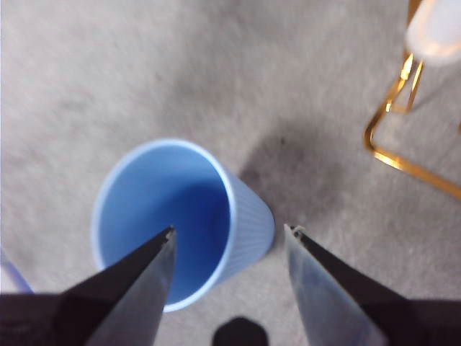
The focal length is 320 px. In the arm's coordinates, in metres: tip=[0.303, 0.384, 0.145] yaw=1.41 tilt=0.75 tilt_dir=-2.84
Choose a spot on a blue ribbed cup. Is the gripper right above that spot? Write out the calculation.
Blue ribbed cup: pixel (168, 183)
Where the gripper would land: (302, 258)
Gap right in the image ≈ -0.065 m
Gap up in the image ≈ 0.042 m
Image right, in the arm's axes = (cos(yaw), sin(yaw)) = (cos(1.41), sin(1.41)) = (0.160, 0.987)
Image up, in the arm's axes = (-sin(yaw), cos(yaw)) = (-0.987, 0.160)
Move = gap right * image right + gap up * image up = -0.065 * (0.160, 0.987) + 0.042 * (-0.987, 0.160) = (-0.052, -0.057) m
Target = tip + move = (0.303, 0.384) + (-0.052, -0.057) = (0.251, 0.327) m
Distance to move = sqrt((-0.052)^2 + (-0.057)^2) = 0.077 m
Lined up (within 0.02 m)? 0.077 >= 0.02, so no
